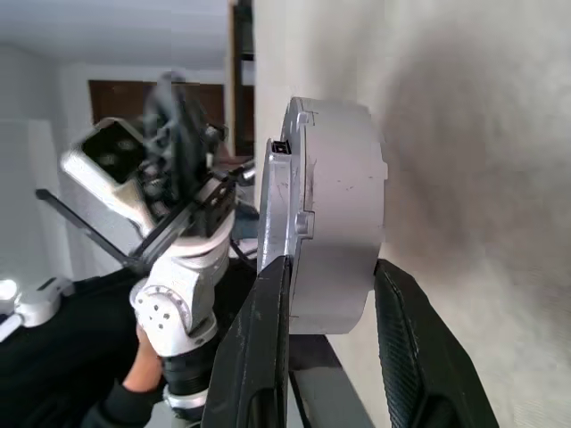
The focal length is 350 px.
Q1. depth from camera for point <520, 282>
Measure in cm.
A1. 10.4 cm.

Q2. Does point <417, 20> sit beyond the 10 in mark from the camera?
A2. No.

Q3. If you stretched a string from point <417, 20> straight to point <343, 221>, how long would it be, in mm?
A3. 101 mm.

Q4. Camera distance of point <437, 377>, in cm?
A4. 6.3 cm.

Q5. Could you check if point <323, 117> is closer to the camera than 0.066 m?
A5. No.

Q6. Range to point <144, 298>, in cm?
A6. 27.5 cm.

